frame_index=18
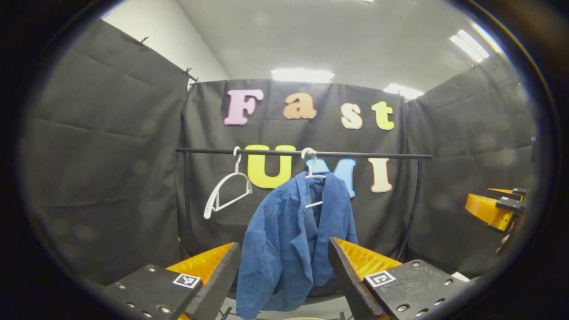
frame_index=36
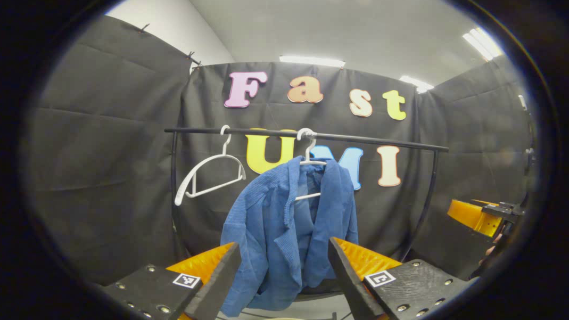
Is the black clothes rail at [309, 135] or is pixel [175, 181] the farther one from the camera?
Pixel [175, 181] is the farther one.
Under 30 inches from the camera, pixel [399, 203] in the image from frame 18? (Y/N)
N
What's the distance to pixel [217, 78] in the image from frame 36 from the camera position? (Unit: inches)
The camera is 43.6 inches from pixel [217, 78] in the image from frame 36.
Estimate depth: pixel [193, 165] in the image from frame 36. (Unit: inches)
It's roughly 40.2 inches from the lens.
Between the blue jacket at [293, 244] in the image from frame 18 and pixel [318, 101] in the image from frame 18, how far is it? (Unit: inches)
Roughly 45.0 inches.
